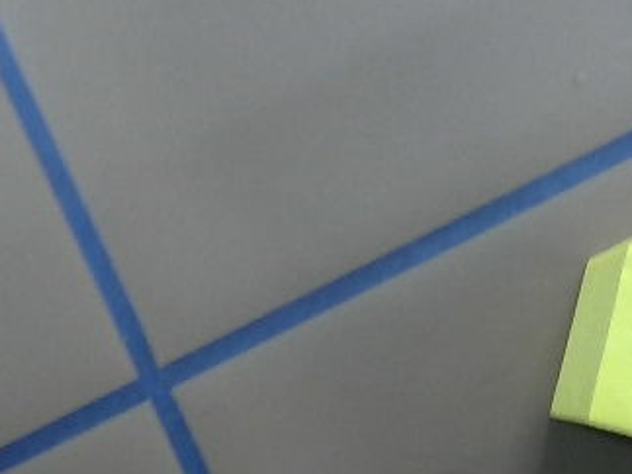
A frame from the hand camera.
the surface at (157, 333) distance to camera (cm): 37
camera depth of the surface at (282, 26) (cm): 38
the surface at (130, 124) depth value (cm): 38
